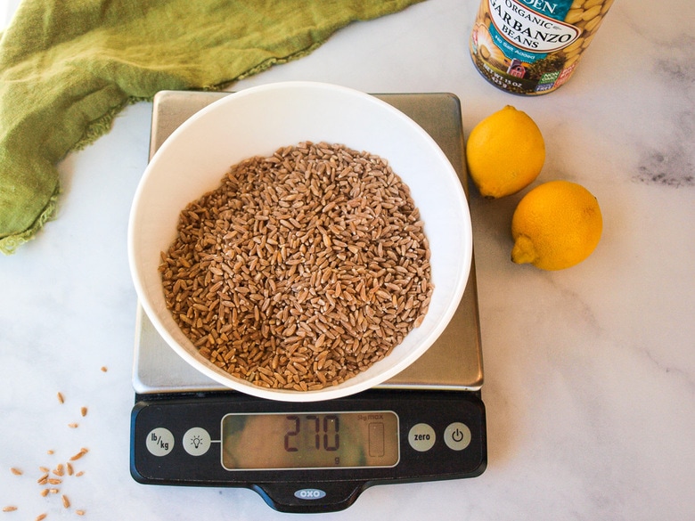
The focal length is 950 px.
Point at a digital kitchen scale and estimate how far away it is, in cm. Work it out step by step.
Position in the image: (326, 429)
Edges: (137, 479), (476, 305)
Size in pixels = √((476 − 137)² + (479 − 305)²) = 381 px
Real size ≈ 19.6 cm
Distance = focal length × real size ÷ size in pixels = 950 × 19.6 ÷ 381 = 48.9 cm
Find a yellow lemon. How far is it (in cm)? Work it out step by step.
Position in the image: (504, 152)
Edges: (488, 198), (520, 110)
Size in pixels = √((520 − 488)² + (198 − 110)²) = 94 px
Real size ≈ 5.1 cm
Distance = focal length × real size ÷ size in pixels = 950 × 5.1 ÷ 94 = 51.5 cm
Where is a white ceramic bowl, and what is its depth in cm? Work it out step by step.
Position in the image: (278, 130)
Edges: (142, 183), (468, 221)
Size in pixels = √((468 − 142)² + (221 − 183)²) = 328 px
Real size ≈ 17.0 cm
Distance = focal length × real size ÷ size in pixels = 950 × 17.0 ÷ 328 = 49.2 cm
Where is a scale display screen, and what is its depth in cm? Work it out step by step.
Position in the image: (309, 441)
Edges: (222, 443), (396, 439)
Size in pixels = √((396 − 222)² + (443 − 439)²) = 174 px
Real size ≈ 8.9 cm
Distance = focal length × real size ÷ size in pixels = 950 × 8.9 ÷ 174 = 48.6 cm
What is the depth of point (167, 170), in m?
0.486
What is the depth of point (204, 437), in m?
0.486
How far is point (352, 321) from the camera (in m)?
0.486
